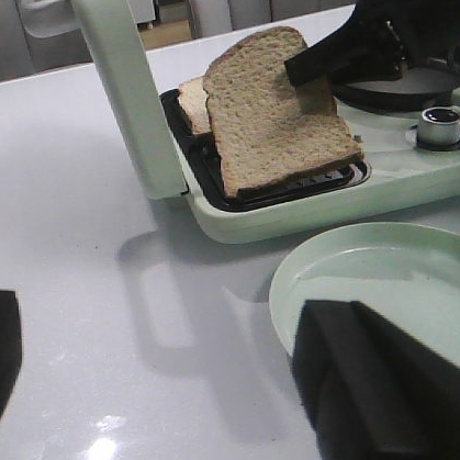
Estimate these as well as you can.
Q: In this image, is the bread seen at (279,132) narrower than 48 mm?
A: Nope.
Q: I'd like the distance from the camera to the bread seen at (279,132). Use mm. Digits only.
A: 437
